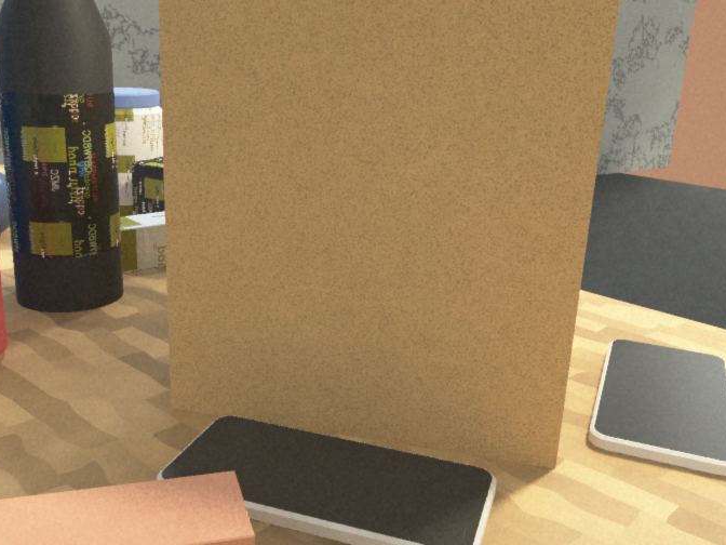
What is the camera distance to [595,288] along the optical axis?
273.4 cm

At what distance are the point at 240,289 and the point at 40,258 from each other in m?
0.215

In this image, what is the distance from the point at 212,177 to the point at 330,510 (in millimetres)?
163

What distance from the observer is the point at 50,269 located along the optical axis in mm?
528

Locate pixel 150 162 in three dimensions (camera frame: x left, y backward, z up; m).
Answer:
(0.203, -0.736, 0.105)

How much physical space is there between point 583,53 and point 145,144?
545 mm

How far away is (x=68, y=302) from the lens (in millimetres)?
537

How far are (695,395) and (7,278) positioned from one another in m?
0.497

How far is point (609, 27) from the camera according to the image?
0.317 metres

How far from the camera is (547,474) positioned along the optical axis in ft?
1.218

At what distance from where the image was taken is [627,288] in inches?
108.32

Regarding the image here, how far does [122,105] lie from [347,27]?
0.474m

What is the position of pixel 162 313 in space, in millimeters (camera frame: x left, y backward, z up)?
(143, -547, -29)

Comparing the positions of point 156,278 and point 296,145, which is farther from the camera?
point 156,278

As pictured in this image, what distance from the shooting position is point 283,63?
1.142 feet

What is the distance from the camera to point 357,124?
13.74 inches

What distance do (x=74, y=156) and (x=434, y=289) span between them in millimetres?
283

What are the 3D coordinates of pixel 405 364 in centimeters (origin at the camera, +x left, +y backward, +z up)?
(-2.1, -37.7, -4.5)

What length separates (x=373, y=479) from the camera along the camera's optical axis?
34.3 cm
